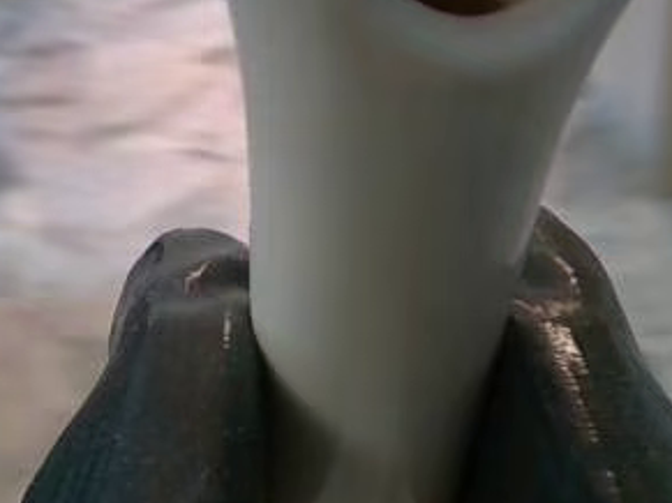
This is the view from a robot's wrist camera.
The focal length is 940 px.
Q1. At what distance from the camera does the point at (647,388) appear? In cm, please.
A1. Roughly 7.5 centimeters from the viewpoint.

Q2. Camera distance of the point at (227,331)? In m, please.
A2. Its depth is about 0.075 meters.

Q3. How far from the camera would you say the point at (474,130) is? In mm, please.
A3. About 61 millimeters.

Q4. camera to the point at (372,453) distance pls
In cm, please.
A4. Its depth is about 7.9 centimeters.

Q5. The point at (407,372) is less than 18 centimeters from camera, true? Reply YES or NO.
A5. YES.

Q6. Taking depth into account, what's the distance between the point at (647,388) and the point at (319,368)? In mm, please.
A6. It's about 26 millimeters.

